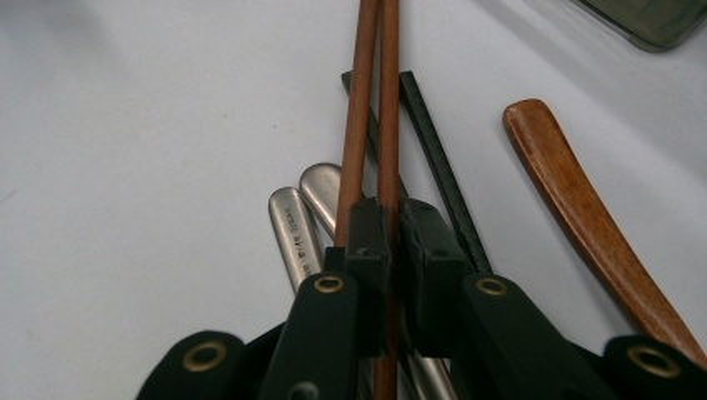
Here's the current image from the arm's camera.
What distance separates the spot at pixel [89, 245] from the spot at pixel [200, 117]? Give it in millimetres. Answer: The actual distance between the spot at pixel [89, 245] and the spot at pixel [200, 117] is close to 62 millimetres.
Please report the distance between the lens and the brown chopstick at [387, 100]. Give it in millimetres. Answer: As far as I can tell, the brown chopstick at [387, 100] is 117 millimetres from the camera.
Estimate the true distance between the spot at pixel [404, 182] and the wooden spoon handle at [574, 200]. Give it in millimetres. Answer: The segment joining the spot at pixel [404, 182] and the wooden spoon handle at [574, 200] has a length of 54 millimetres.
